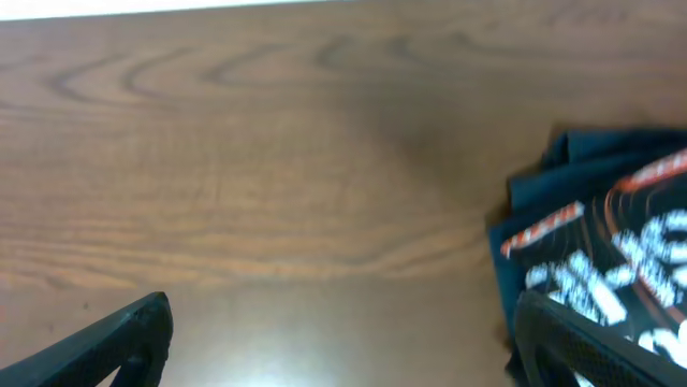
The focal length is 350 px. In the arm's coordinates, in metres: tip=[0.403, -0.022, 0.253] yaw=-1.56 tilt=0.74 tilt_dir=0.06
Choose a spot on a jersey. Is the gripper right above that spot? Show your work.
Jersey: at (601, 247)
Spot straight below the gripper: (352, 310)
Offset right in the picture: about 0.189 m
Offset up in the picture: about 0.046 m
Picture right, in the arm's axes = (cos(yaw), sin(yaw)) = (cos(-1.56), sin(-1.56)) = (0.011, -1.000)
Picture up, in the arm's axes = (-sin(yaw), cos(yaw)) = (1.000, 0.011)
Move = offset right * picture right + offset up * picture up = 0.189 * (0.011, -1.000) + 0.046 * (1.000, 0.011) = (0.048, -0.188) m
Target = tip + move = (0.403, -0.022) + (0.048, -0.188) = (0.451, -0.210) m
Length of the move = sqrt(0.048^2 + (-0.188)^2) = 0.194 m
Lined up (within 0.02 m)? 0.194 >= 0.02, so no
